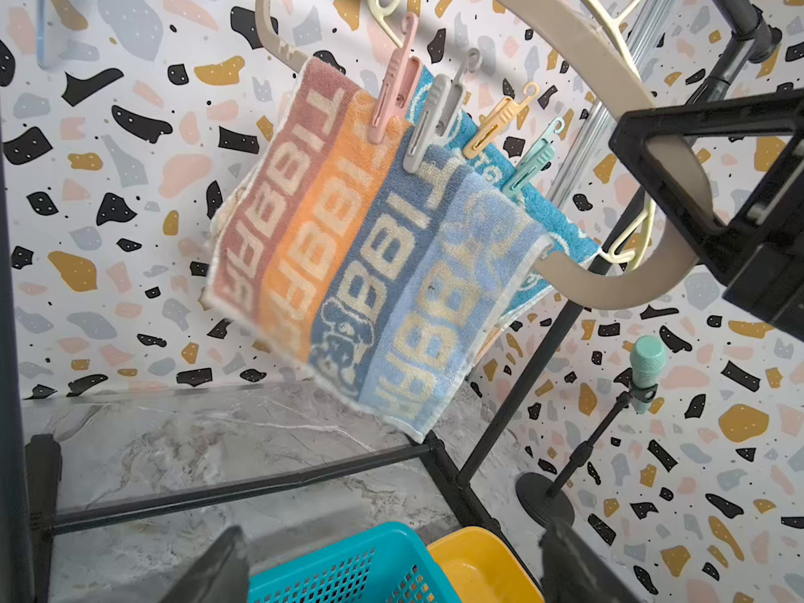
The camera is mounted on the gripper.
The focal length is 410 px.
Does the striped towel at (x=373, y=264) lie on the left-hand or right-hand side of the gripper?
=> That's left.
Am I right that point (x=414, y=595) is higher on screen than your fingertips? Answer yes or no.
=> No.
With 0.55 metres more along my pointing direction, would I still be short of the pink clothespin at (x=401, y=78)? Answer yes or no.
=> no
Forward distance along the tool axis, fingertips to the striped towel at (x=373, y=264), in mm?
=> Estimated 214 millimetres.
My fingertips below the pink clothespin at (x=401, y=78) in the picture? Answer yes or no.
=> Yes.
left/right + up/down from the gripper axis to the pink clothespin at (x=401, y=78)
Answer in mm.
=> It's 6 millimetres to the right and 96 millimetres up.
